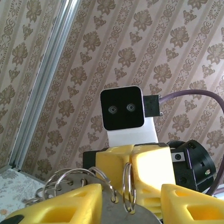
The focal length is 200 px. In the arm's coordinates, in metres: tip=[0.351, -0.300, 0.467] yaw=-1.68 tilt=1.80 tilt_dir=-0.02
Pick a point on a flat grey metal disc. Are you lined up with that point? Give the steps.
Flat grey metal disc: at (132, 223)
Spot straight below the gripper: (132, 192)
Offset right in the picture ≈ 0.014 m
Offset up in the picture ≈ 0.022 m, ignoring height (the point only appears below the landing spot because of the viewpoint)
Picture right, in the arm's axes = (cos(yaw), sin(yaw)) = (cos(-1.68), sin(-1.68)) = (-0.109, -0.994)
Picture up, in the arm's axes = (-sin(yaw), cos(yaw)) = (0.994, -0.109)
Move = offset right * picture right + offset up * picture up = 0.014 * (-0.109, -0.994) + 0.022 * (0.994, -0.109) = (0.020, -0.016) m
New position = tip + move = (0.351, -0.300) + (0.020, -0.016) = (0.371, -0.316) m
Distance to move = sqrt(0.020^2 + (-0.016)^2) = 0.026 m
Lined up (within 0.02 m)? 0.026 >= 0.02, so no
